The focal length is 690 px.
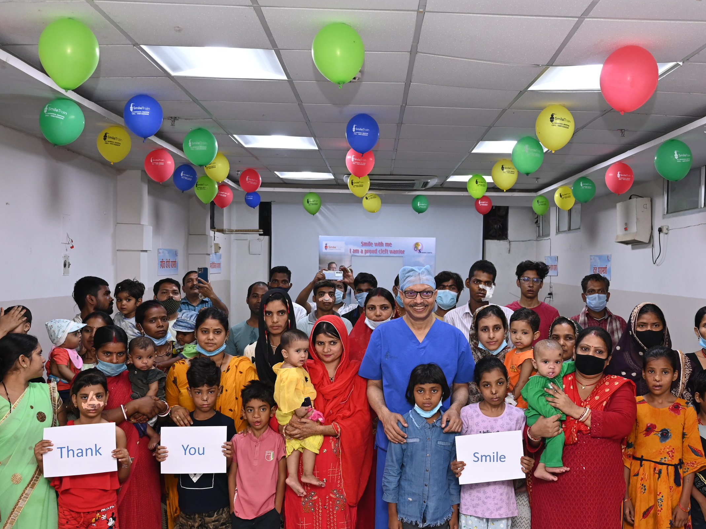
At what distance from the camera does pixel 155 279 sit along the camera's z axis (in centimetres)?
857

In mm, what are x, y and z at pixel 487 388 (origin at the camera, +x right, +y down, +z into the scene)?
(556, 510, 2761)

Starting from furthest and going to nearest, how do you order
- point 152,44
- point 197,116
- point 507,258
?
1. point 507,258
2. point 197,116
3. point 152,44

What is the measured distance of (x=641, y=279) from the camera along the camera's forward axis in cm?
782

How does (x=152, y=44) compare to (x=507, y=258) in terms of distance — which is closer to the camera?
(x=152, y=44)

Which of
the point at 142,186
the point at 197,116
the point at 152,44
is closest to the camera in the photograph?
the point at 152,44

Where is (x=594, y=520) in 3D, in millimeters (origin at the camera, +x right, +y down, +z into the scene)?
(991, 1052, 2685)

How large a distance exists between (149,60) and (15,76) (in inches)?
29.1

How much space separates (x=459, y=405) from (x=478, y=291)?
1.61 m

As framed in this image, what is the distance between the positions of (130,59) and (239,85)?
2.53 ft

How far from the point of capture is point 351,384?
3.13 metres

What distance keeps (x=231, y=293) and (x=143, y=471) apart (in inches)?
374

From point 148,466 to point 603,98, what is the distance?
380cm

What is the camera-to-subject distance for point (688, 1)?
2.99 meters

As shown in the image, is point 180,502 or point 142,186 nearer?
point 180,502

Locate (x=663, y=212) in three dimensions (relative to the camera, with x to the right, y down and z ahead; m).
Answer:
(3.43, -0.57, 7.31)

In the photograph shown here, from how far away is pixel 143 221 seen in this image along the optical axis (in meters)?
7.99

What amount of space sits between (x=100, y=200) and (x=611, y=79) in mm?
5638

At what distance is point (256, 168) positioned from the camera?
872cm

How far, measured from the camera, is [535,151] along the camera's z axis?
555cm

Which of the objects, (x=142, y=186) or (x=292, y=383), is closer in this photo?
(x=292, y=383)

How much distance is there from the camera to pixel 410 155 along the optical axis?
753 cm

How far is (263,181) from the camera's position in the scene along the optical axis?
10.1 meters
